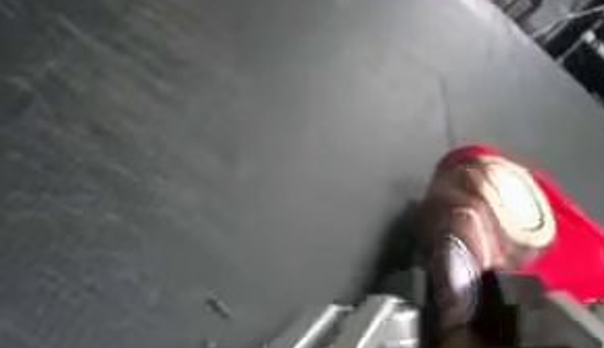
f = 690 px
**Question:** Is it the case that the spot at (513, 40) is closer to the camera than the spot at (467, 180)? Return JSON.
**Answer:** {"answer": false}

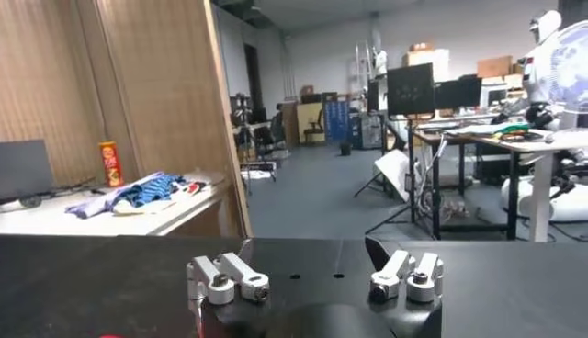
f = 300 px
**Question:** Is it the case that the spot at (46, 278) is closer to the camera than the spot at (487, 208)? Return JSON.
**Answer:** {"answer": true}

